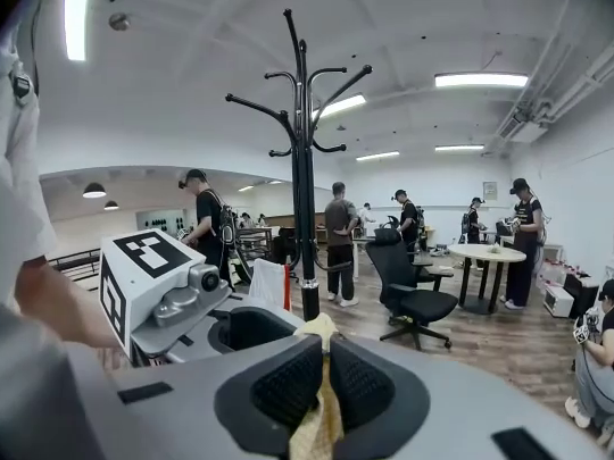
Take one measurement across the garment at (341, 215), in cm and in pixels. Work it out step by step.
Physical size ≈ 54.3 cm
Opposite edges: (341, 199), (341, 244)
Size in pixels = 244 - 199 = 45 px
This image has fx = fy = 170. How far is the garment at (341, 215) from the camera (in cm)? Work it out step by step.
Distance = focal length · physical size / size in pixels = 170 · 54.3 / 45 = 205.1 cm
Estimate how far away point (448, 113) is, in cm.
263.1
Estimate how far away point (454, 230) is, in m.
4.650
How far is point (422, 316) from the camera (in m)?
1.102
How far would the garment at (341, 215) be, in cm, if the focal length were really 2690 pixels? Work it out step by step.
Distance = focal length · physical size / size in pixels = 2690 · 54.3 / 45 = 3245.9 cm
